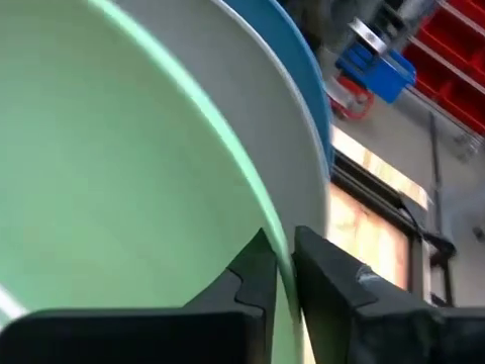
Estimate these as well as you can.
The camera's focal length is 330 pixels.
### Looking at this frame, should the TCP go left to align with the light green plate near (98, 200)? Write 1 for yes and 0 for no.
1

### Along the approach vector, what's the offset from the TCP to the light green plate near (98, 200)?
Approx. 22 millimetres.

